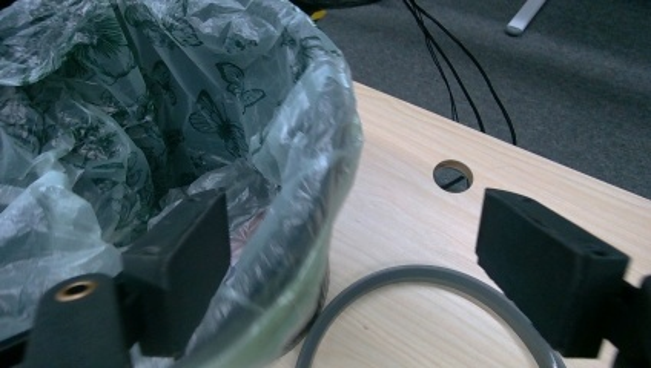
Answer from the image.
(1) Please determine whether the point at [449, 36] is closer to the camera than the point at [610, 264].
Solution: Nope
(2) whether the point at [102, 177] is farther from the viewer than the point at [574, 167]
Solution: Nope
(3) how far away is the point at [518, 89] from the camera in this shot
I need it in mm. A rough figure will do. Reply in plain English.
Solution: Close to 1303 mm.
(4) Which is nearer in depth, the point at [399, 43] or the point at [23, 255]? Reply in plain English.
Solution: The point at [23, 255], I think.
(5) What's the straight distance from the point at [518, 89] over to the point at [574, 167], in mm? A rough figure will do. Reply in plain English.
Solution: My estimate is 380 mm.
